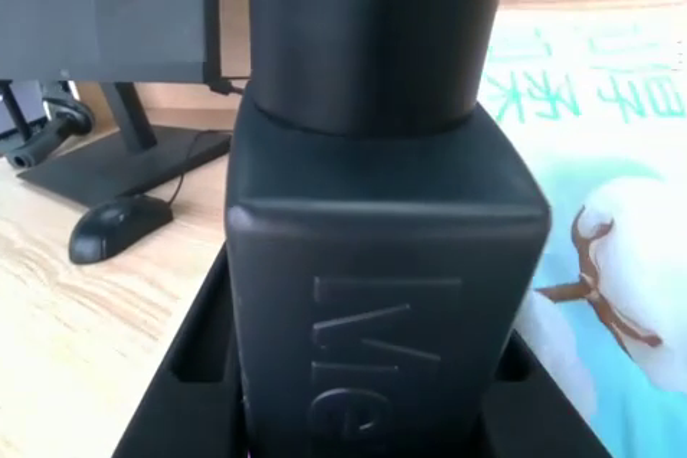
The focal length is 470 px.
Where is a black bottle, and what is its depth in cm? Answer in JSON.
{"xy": [386, 208], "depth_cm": 5.2}
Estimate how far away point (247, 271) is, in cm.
5.6
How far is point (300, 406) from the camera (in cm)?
7.0
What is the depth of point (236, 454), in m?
0.072
